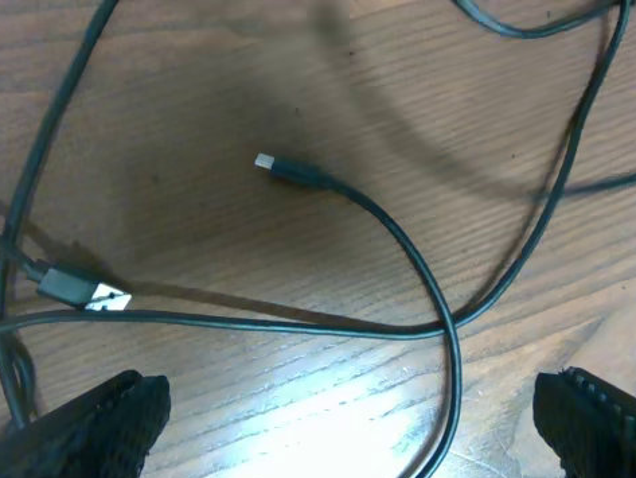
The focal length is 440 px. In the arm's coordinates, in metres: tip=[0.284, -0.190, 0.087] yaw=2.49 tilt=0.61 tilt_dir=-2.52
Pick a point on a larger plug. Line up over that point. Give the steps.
Larger plug: pixel (78, 286)
Going straight down, the gripper lands at: (304, 348)
Error right in the image ≈ -0.089 m
Error up in the image ≈ 0.025 m
Image right, in the arm's axes = (cos(yaw), sin(yaw)) = (cos(2.49), sin(2.49)) = (-0.795, 0.606)
Image up, in the arm's axes = (-sin(yaw), cos(yaw)) = (-0.606, -0.795)
Move = error right × image right + error up × image up = -0.089 × (-0.795, 0.606) + 0.025 × (-0.606, -0.795) = (0.056, -0.074) m
Target = tip + move = (0.284, -0.190) + (0.056, -0.074) = (0.340, -0.264) m
Length of the move = √(0.056² + (-0.074)²) = 0.093 m
Lined up already (within 0.02 m)? 0.093 ≥ 0.02, so no
